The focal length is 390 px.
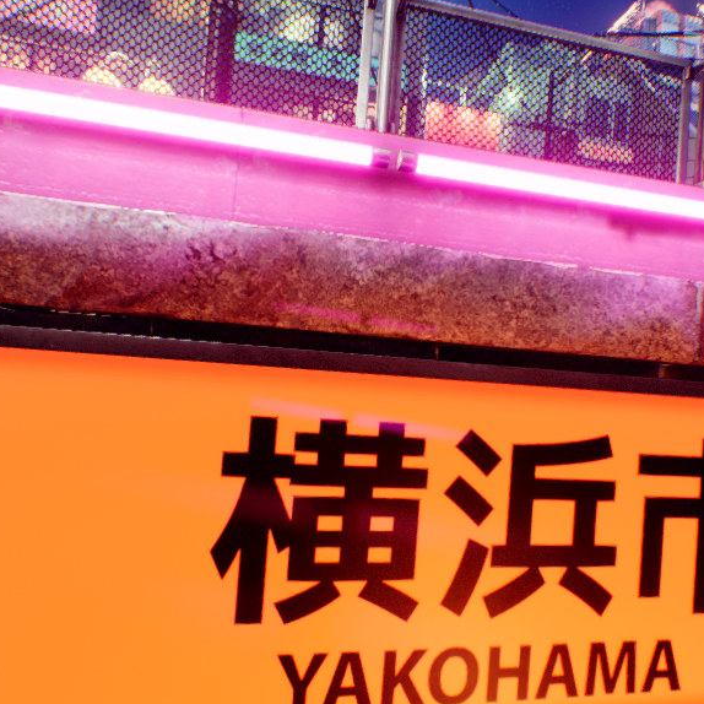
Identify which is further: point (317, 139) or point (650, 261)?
point (650, 261)

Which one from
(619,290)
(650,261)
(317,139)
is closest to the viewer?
(619,290)

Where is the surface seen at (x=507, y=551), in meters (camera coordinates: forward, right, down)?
(1.71, 0.69, 0.89)

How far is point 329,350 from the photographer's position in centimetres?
173

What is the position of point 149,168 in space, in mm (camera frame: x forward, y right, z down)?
(1991, -1007, -909)

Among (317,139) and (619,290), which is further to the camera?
(317,139)

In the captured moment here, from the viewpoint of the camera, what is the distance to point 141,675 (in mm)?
1483

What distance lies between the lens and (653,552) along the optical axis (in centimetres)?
181

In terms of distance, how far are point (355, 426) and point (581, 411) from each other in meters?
1.05

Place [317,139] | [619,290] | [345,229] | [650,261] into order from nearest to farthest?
[619,290] → [317,139] → [345,229] → [650,261]

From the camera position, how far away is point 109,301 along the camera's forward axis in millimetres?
1455

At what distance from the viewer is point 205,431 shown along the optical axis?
1543 mm

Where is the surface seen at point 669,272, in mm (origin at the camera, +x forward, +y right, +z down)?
(2404, 1957, -486)

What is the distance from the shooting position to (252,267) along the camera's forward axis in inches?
60.3

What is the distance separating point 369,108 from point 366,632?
1484cm

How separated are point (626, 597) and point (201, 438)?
2.05 m

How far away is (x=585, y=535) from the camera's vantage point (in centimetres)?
177

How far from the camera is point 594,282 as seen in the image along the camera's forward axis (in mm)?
1742

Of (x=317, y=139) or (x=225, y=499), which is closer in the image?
(x=225, y=499)

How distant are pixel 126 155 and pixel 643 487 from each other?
296 cm

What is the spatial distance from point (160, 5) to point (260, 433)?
17.0 meters

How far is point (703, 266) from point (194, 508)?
3.18 meters

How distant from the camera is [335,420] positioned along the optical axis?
1.62 m
